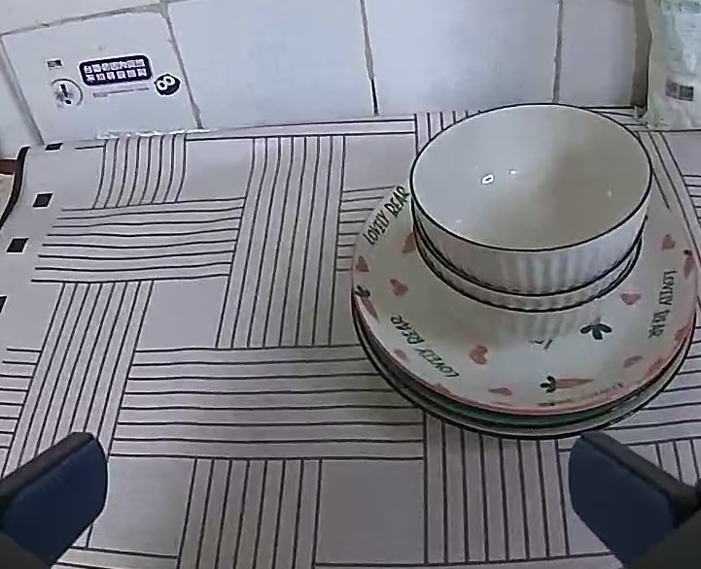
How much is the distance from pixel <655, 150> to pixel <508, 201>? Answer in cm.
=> Roughly 22.7 cm.
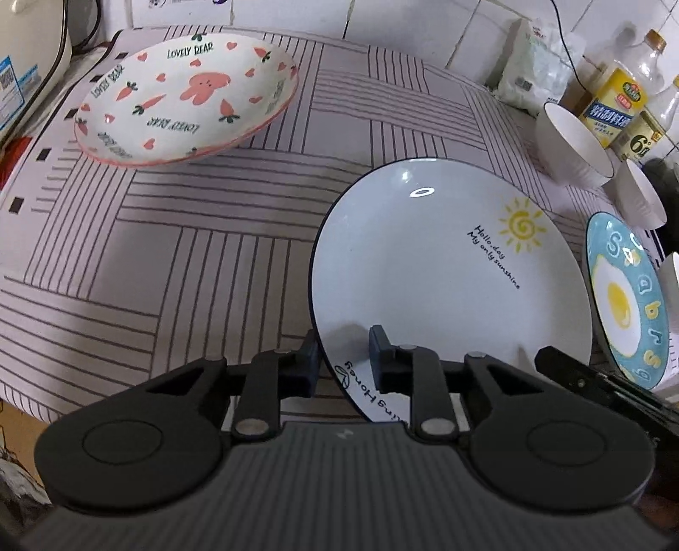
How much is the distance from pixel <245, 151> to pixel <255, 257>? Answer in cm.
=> Roughly 9.0 cm.
